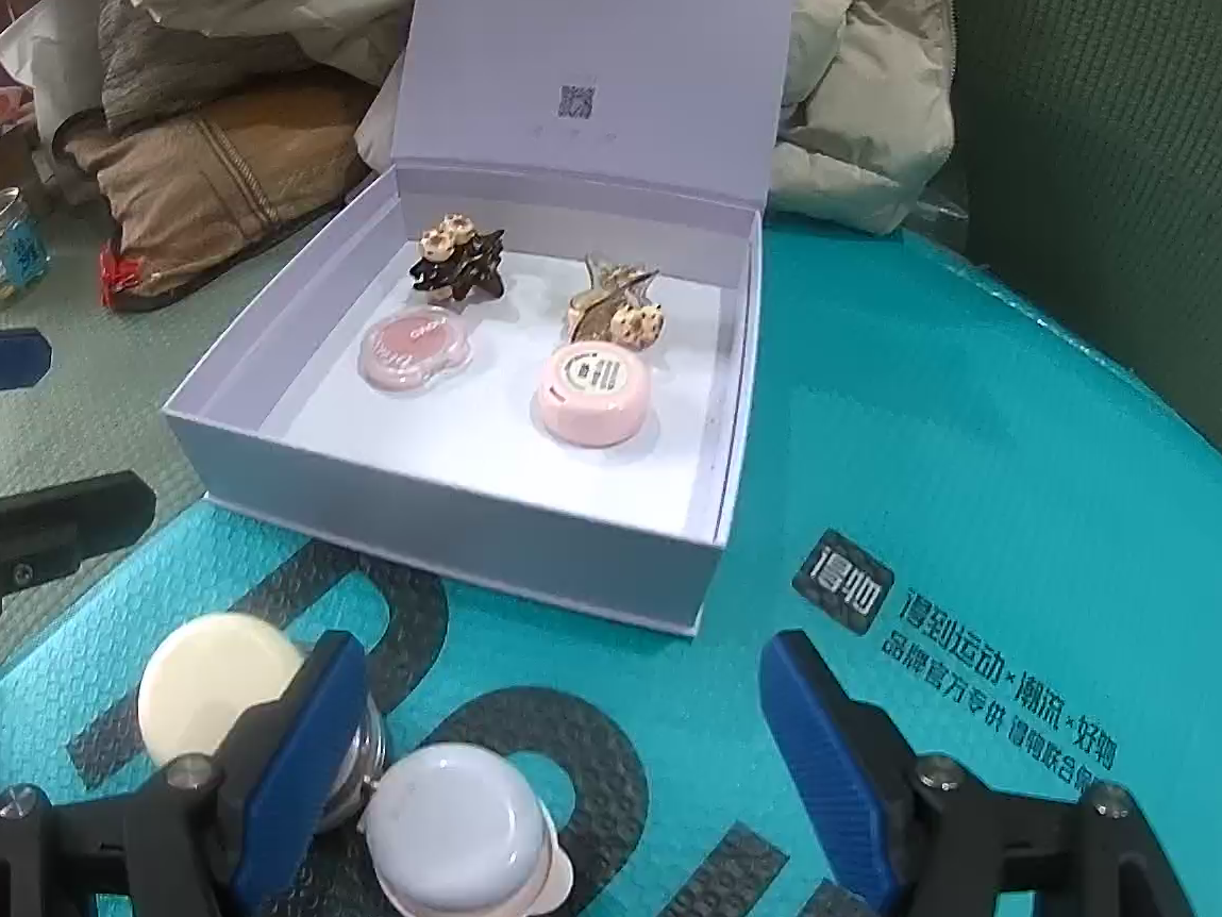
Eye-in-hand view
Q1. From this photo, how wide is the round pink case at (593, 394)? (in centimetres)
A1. 4.9 centimetres

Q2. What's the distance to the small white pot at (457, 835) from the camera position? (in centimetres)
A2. 13.0 centimetres

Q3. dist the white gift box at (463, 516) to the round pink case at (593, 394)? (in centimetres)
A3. 9.0 centimetres

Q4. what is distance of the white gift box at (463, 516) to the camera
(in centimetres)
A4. 21.5 centimetres

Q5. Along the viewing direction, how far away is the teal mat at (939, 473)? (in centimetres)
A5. 28.4 centimetres

